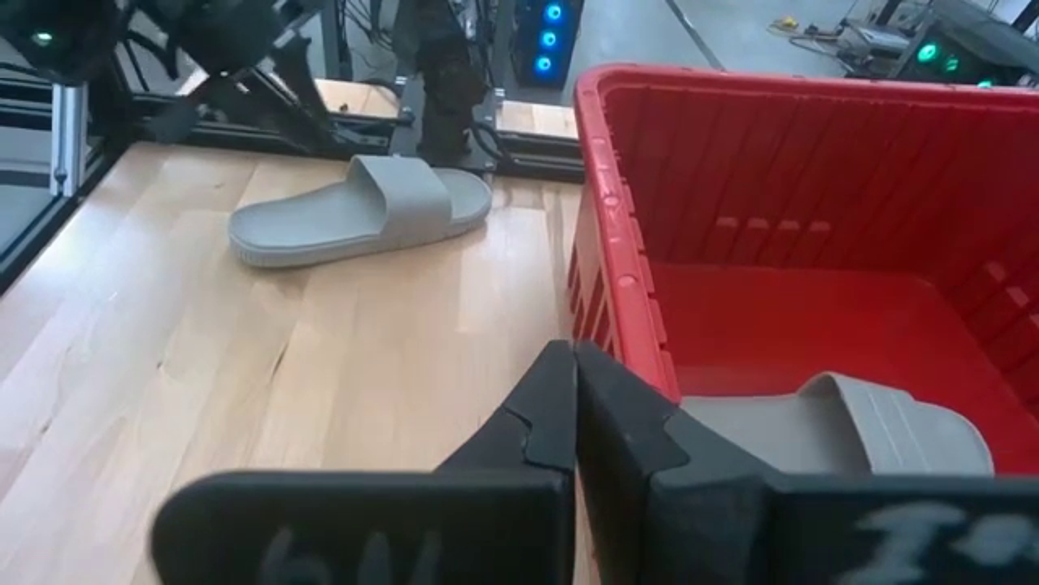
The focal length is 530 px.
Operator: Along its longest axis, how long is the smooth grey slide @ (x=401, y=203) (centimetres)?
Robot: 26.0 cm
